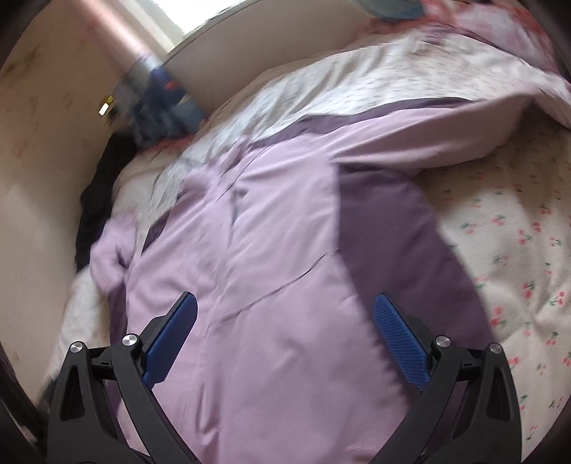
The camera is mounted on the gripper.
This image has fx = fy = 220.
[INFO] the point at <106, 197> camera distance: 70.8 cm
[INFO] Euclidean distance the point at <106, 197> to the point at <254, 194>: 82.5 cm
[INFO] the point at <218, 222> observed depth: 33.8 cm
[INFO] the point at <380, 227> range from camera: 17.2 cm
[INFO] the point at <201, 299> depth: 26.2 cm
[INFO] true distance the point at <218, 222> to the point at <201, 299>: 12.9 cm
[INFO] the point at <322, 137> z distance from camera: 29.9 cm
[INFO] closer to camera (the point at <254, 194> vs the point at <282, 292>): The point at <282, 292>
